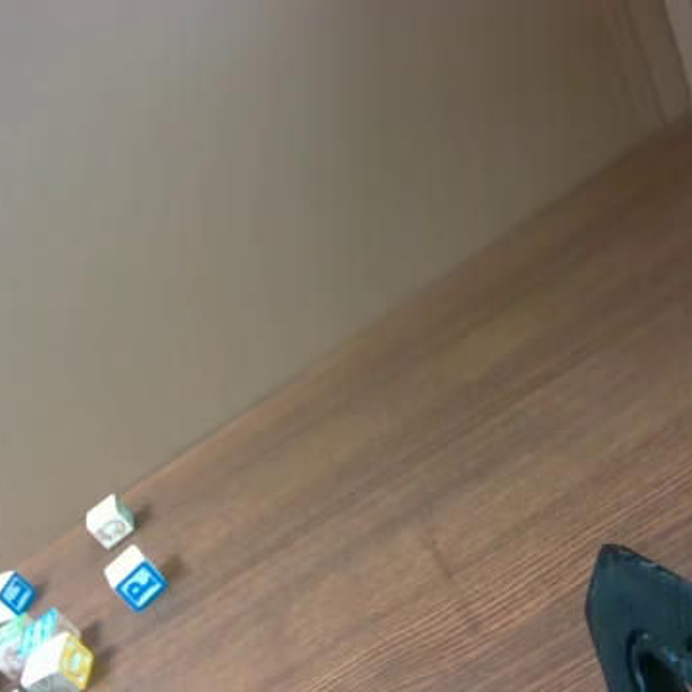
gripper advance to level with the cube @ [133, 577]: 26.8 cm
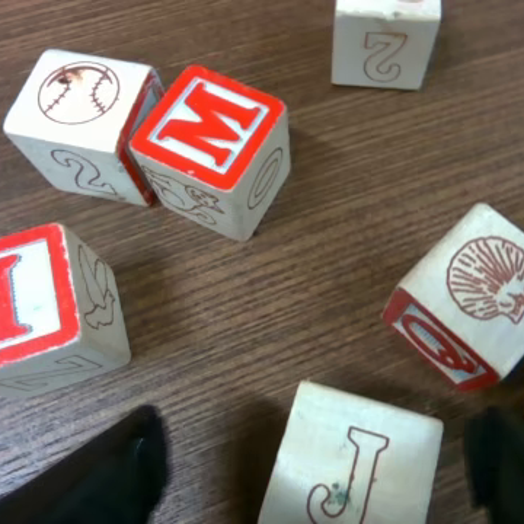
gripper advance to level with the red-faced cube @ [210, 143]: 4.6 cm
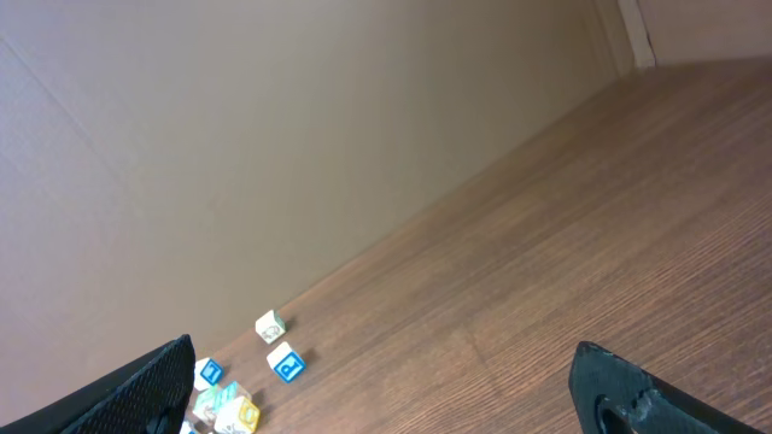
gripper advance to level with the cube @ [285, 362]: 26.8 cm
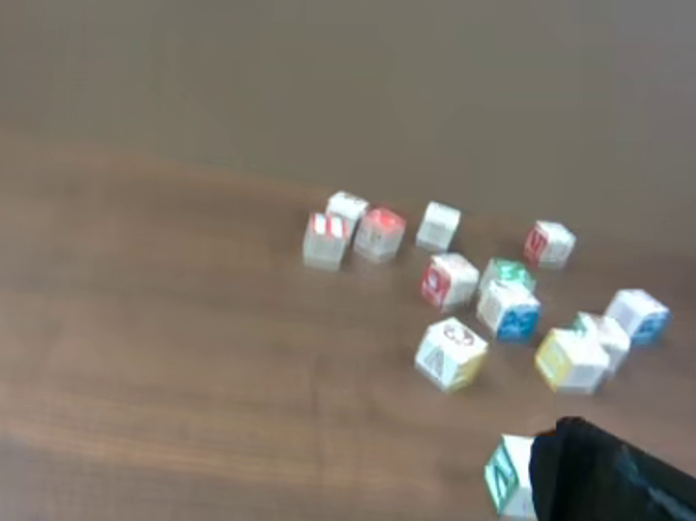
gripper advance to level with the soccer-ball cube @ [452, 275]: 33.4 cm
